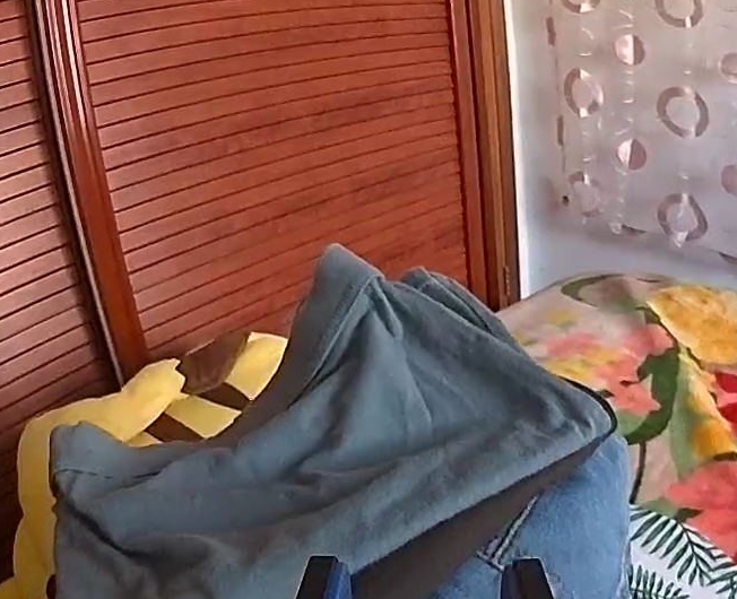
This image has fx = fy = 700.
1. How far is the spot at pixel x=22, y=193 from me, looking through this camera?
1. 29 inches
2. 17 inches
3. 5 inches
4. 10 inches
1
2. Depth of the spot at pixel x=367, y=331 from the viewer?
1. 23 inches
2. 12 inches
2
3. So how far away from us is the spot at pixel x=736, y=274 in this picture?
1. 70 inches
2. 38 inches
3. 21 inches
1
